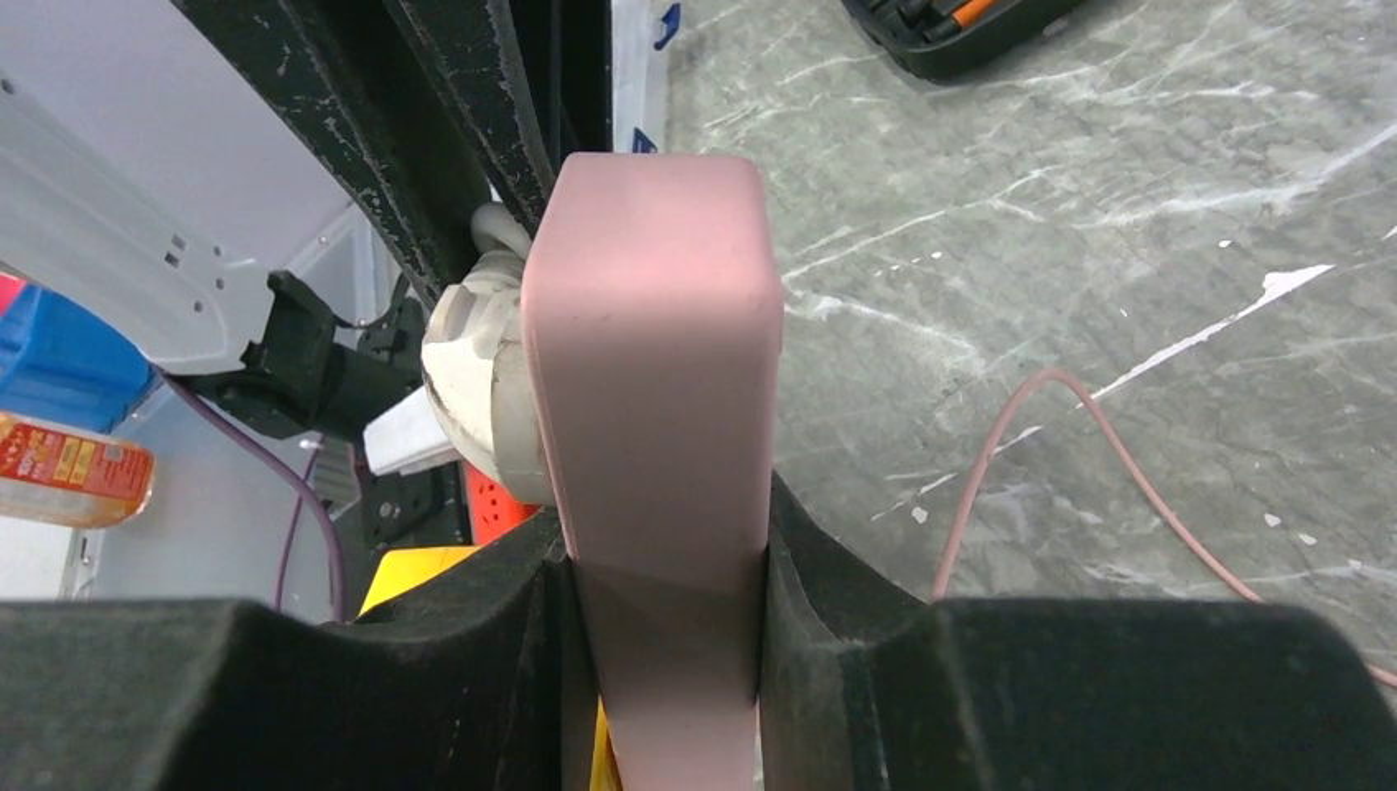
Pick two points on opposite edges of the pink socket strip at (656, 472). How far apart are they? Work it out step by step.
Physical size ≈ 2.6 cm
Opposite edges: (551, 472), (770, 472)
Size in pixels = 770 - 551 = 219 px
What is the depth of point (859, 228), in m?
0.379
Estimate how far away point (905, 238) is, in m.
0.362
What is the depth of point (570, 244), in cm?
7.7
